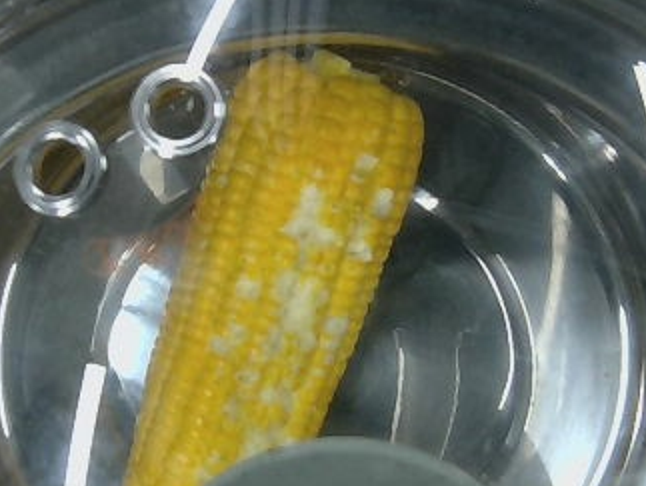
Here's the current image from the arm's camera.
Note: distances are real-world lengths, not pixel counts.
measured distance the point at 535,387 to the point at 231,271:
111 mm
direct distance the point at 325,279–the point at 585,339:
93 mm
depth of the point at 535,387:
288 mm
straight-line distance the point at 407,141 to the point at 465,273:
72 mm
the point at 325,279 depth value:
230 mm
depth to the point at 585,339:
279 mm
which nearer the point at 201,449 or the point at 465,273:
the point at 201,449
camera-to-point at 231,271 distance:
229 mm
